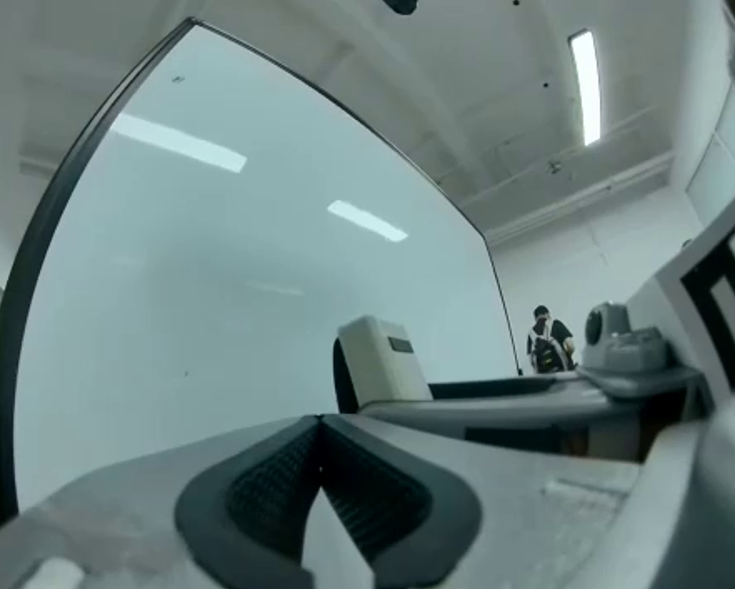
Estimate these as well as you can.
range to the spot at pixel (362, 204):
43.4 cm.
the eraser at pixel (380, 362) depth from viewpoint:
13.0 cm.
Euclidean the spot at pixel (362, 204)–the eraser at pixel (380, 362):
36.1 cm.
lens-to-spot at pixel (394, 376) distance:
12.8 cm.
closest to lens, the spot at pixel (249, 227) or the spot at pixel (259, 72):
The spot at pixel (249, 227).
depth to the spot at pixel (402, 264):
48.3 cm.
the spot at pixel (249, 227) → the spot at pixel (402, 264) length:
30.6 cm.
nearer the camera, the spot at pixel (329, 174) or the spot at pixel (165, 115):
The spot at pixel (165, 115).
